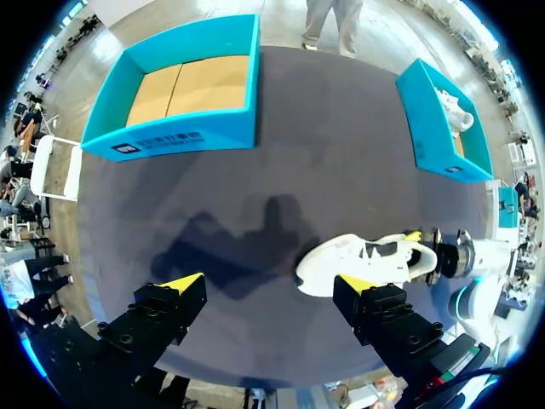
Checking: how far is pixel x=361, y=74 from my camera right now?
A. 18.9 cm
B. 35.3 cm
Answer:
B. 35.3 cm
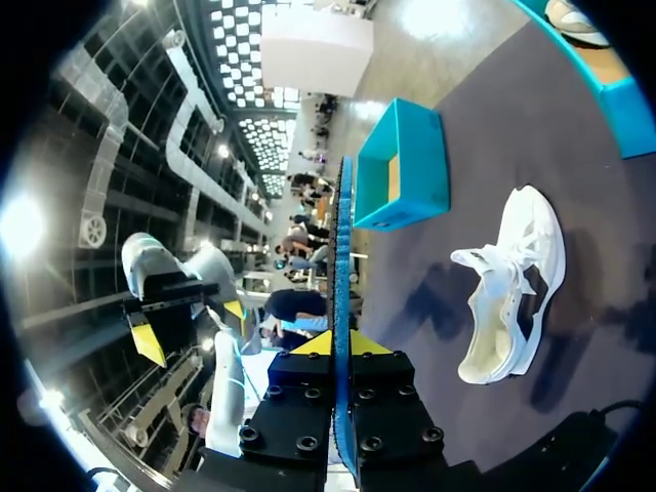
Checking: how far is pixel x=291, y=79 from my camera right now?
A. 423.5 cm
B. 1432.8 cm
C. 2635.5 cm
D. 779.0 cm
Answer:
A. 423.5 cm
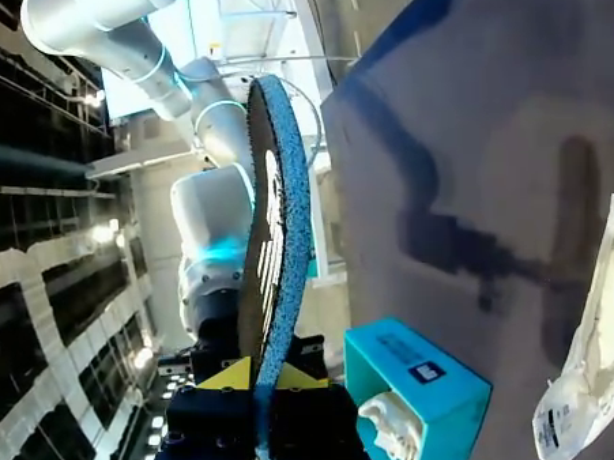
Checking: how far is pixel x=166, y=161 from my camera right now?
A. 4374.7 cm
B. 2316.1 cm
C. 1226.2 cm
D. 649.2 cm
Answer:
D. 649.2 cm
